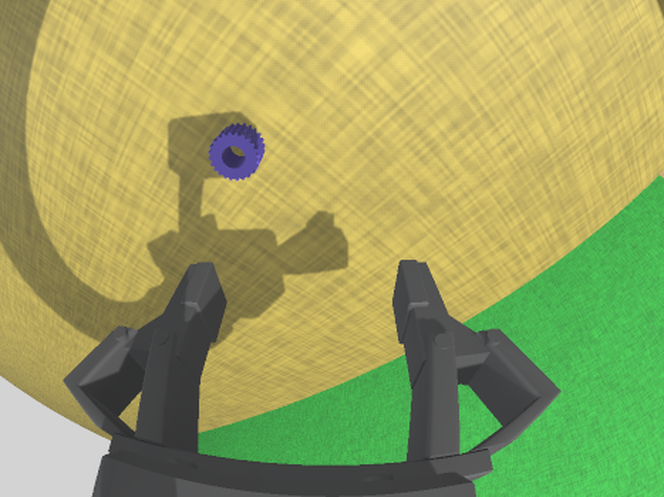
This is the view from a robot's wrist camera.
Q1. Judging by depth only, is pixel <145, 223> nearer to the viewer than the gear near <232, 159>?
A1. No

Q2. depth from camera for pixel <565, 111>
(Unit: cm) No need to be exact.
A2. That's 14 cm.

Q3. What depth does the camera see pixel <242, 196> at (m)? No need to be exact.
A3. Around 0.18 m.

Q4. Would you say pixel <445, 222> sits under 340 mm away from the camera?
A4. Yes

